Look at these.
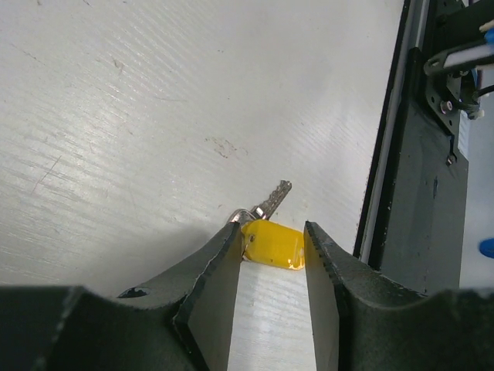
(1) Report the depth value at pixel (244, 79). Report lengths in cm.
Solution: 18.7
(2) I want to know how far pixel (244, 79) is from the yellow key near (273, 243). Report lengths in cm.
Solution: 9.2
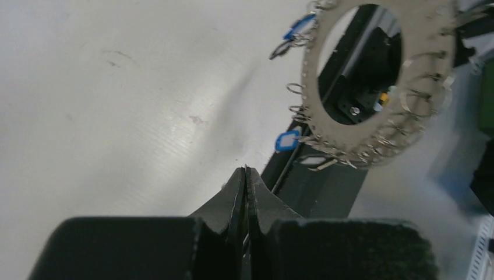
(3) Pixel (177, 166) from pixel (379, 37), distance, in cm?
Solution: 43.2
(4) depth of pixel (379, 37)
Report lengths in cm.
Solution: 47.0
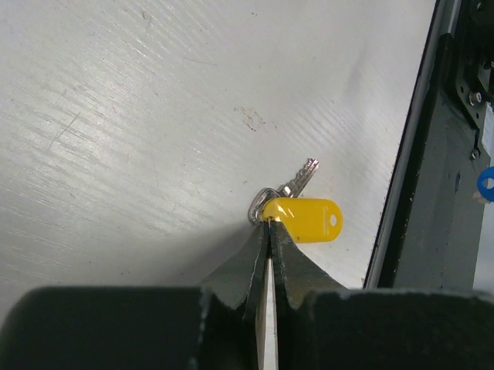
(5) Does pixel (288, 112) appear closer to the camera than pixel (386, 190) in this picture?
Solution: Yep
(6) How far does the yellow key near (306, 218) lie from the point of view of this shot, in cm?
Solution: 16.0
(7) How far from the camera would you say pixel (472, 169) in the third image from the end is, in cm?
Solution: 36.6
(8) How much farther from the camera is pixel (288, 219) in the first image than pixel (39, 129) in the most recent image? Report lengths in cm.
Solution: 8.2
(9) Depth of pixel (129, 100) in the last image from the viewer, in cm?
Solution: 12.6
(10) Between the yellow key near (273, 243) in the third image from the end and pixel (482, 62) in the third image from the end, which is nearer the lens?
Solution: yellow key near (273, 243) in the third image from the end
